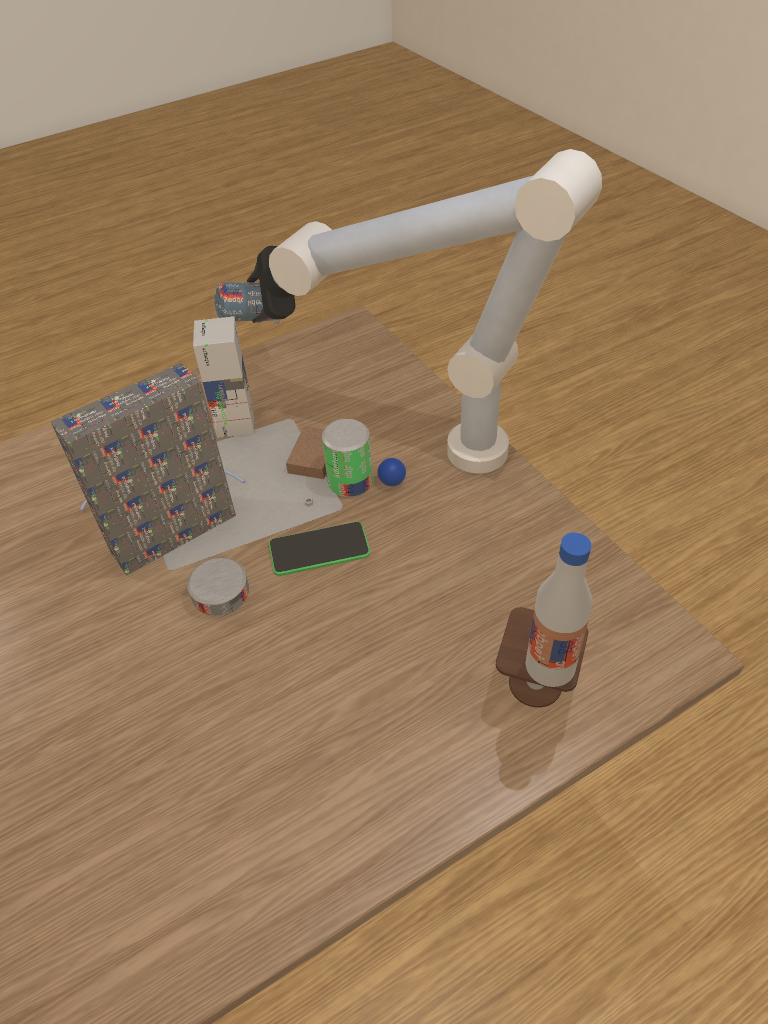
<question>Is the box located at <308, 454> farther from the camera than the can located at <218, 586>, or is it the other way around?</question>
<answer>box</answer>
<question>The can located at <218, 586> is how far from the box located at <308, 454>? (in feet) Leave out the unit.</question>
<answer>1.0</answer>
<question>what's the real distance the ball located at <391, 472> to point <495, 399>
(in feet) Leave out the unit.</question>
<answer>0.7</answer>
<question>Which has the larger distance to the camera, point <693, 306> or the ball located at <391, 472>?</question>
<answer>point <693, 306></answer>
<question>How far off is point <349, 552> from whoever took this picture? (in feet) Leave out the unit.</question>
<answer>4.0</answer>
